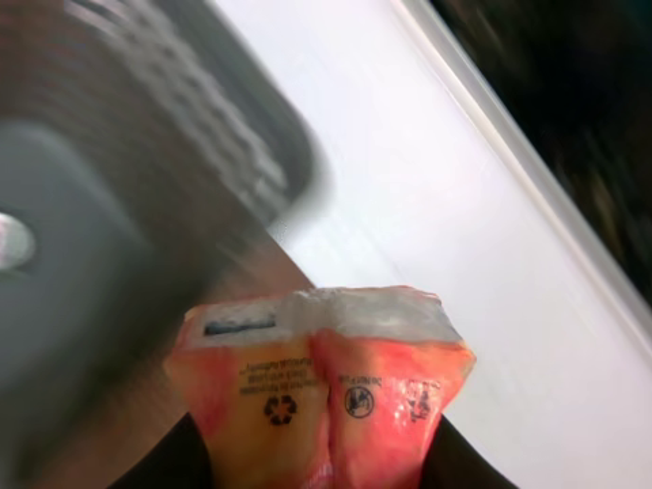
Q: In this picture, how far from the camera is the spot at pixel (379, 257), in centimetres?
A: roughly 66.1 cm
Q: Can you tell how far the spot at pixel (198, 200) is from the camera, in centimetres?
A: roughly 45.0 cm
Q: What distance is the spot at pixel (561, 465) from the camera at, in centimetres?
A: roughly 76.1 cm
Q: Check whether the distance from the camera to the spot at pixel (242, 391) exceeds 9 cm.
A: no
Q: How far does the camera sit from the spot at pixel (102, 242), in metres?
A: roughly 0.471 m
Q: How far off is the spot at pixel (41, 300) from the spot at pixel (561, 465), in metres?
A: roughly 0.825 m
